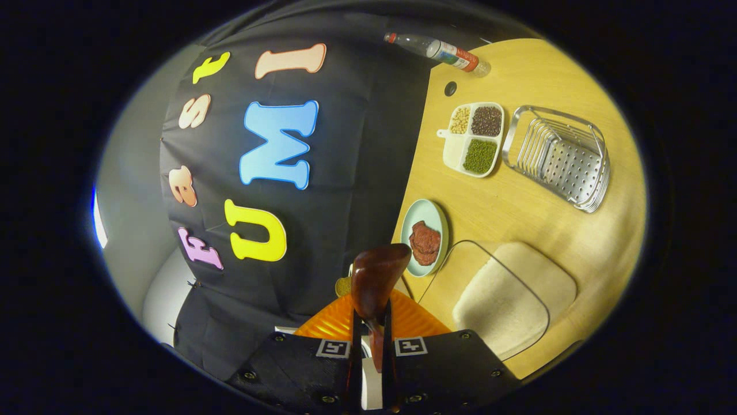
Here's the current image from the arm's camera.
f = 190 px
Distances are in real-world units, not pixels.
The distance of point column 287, row 246 from point column 373, row 171 is about 51 cm.
The vector from point column 329, row 131 to point column 386, row 324 has a length of 60 cm.
Seen from the camera, point column 386, row 324 lies at a depth of 8 cm.
From where the picture was taken, point column 287, row 246 is about 73 cm away.
The photo places point column 373, row 171 at a depth of 62 cm.
